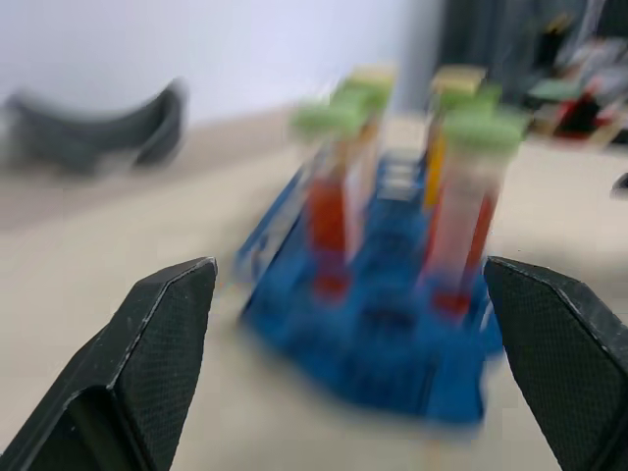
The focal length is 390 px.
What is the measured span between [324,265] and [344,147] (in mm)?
66

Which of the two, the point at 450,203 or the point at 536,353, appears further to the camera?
the point at 450,203

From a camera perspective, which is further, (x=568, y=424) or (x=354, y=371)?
(x=354, y=371)

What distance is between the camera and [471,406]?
171 millimetres

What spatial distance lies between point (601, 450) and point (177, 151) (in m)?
0.526

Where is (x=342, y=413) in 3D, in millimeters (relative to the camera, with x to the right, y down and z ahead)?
(13, 81, 176)

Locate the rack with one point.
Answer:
(392,334)

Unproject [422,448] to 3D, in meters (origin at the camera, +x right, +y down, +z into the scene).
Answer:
(0.045, 0.089, 0.160)

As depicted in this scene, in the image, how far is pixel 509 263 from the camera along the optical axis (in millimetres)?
90

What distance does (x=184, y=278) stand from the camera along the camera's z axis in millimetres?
82

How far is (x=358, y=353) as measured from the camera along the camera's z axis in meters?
0.186

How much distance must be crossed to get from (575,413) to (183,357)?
0.073 meters

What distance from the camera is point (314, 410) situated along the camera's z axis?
178 mm

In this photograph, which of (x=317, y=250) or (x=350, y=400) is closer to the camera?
(x=350, y=400)

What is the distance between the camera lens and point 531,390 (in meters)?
0.080

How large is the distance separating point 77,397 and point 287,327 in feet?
0.499

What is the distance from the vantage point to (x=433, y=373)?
0.181 meters

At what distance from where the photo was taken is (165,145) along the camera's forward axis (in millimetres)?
457
